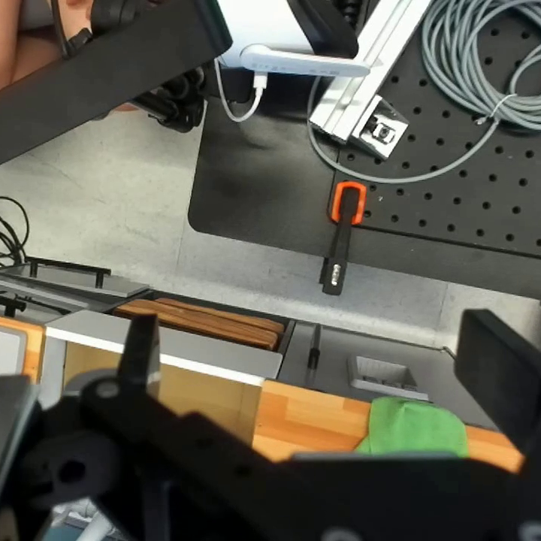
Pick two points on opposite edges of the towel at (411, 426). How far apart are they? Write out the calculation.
Actual size ≈ 11.9 cm
Edges: (367, 426), (465, 427)
Apparent size = √((465 - 367)² + (427 - 426)²) = 98 px
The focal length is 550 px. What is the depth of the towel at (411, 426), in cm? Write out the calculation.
Depth = focal length · actual size / apparent size = 550 · 11.9 / 98 = 66.8 cm
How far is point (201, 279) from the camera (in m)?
1.385
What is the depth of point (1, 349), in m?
0.823
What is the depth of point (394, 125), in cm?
52.3
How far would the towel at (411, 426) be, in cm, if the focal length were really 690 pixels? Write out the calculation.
Depth = focal length · actual size / apparent size = 690 · 11.9 / 98 = 83.8 cm
